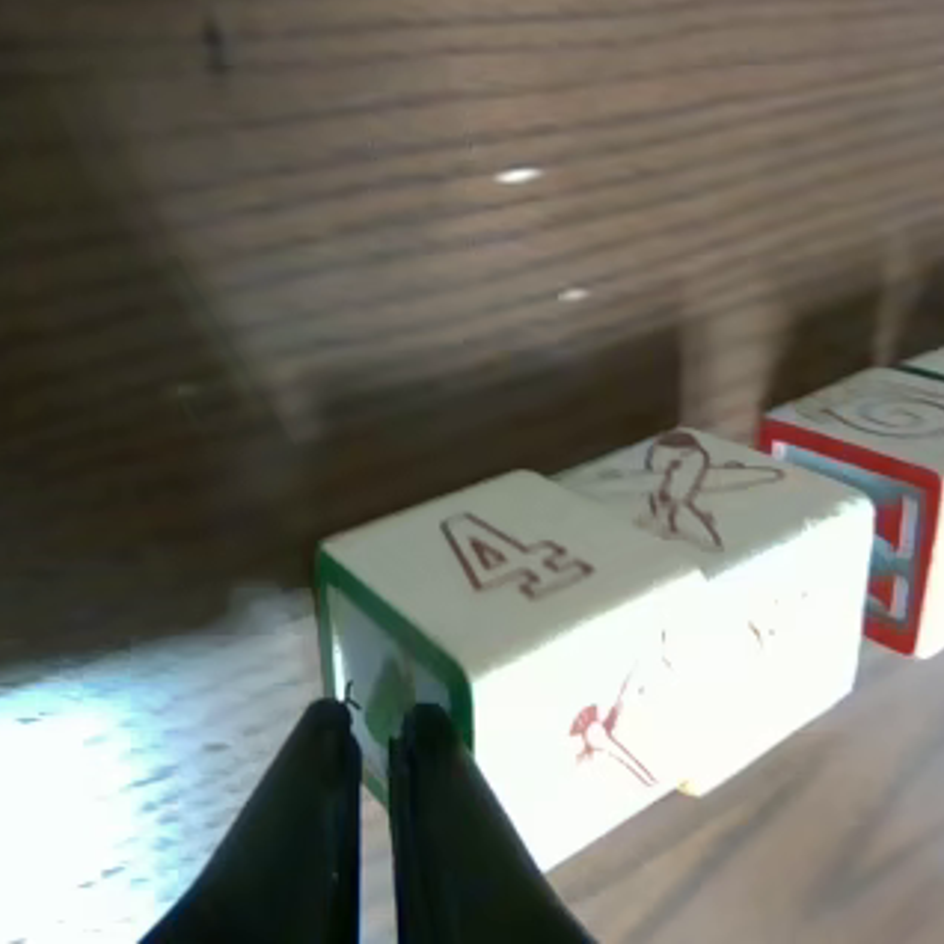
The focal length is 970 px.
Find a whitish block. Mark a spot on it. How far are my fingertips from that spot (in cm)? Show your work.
Where the fingertips would meet: at (365, 753), depth ≈ 9.5 cm
Whitish block: at (518, 613), depth ≈ 9.2 cm
Forward = object depth - fingertip depth = 9.2 - 9.5 = -0.3 cm
Right of the fingertips ≈ 1.5 cm
Down from the fingertips ≈ -1.4 cm
Distance = sqrt(forward^2 + right^2 + down^2) = sqrt((-0.3)^2 + 1.5^2 + (-1.4)^2) = 2.1 cm
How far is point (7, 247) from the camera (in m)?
0.08
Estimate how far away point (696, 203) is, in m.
0.13
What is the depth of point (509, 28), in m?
0.10
